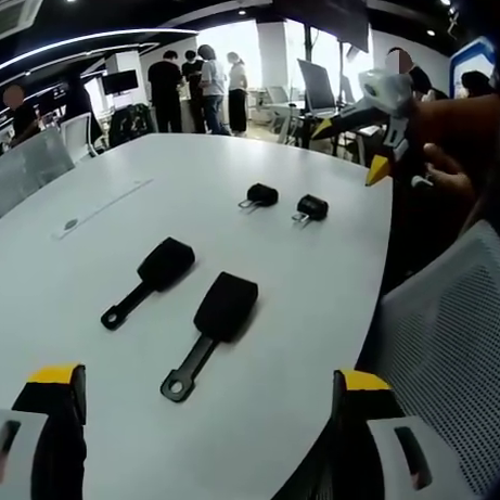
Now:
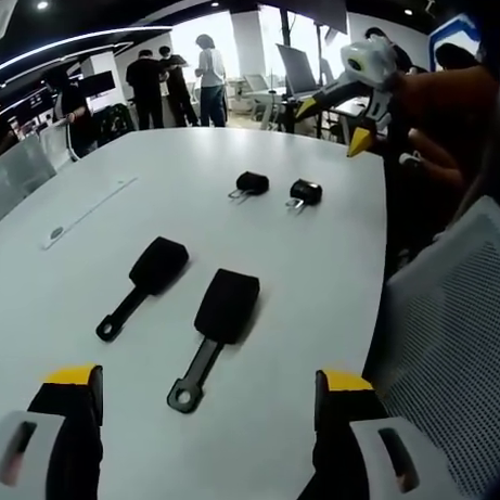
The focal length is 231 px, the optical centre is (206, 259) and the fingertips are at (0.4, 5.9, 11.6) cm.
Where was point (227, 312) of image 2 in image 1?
[225, 312]
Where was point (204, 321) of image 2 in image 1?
[203, 319]
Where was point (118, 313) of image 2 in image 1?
[124, 305]
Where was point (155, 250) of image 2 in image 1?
[164, 249]
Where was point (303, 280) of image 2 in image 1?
[300, 289]
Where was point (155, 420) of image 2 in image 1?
[147, 408]
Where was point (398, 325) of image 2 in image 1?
[388, 341]
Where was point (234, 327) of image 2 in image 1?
[231, 326]
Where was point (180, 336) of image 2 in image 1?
[179, 331]
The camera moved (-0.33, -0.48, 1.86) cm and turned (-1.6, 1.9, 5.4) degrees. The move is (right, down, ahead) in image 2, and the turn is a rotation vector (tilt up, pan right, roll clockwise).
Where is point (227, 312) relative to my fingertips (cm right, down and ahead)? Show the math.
Same point in image 1: (225, 312)
Lens distortion: small
With the camera's turn undone = (225, 312) rotated by (1.6, -1.9, -5.4) degrees = (222, 303)
Disparity in y = 303 - 312 = -9 px, too small to triangulate
Depth by eye: about 22.1 cm
Right of the camera: about 2.1 cm
Down from the camera: about 5.2 cm
Offset = (right, down, depth) - fingertips = (2.1, 5.2, 22.1) - (0.4, 5.9, 11.6) = (1.7, -0.7, 10.5) cm
Would closing now pinch that exact spot? no
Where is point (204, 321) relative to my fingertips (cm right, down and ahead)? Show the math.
Same point in image 1: (203, 319)
Lens distortion: small
With the camera's turn undone = (203, 319) rotated by (1.6, -1.9, -5.4) degrees = (201, 313)
Disparity in y = 313 - 321 = -8 px, too small to triangulate
Depth by eye: about 22.5 cm
Right of the camera: about -0.2 cm
Down from the camera: about 6.2 cm
Offset = (right, down, depth) - fingertips = (-0.2, 6.2, 22.5) - (0.4, 5.9, 11.6) = (-0.6, 0.3, 10.9) cm
Would closing now pinch that exact spot? no
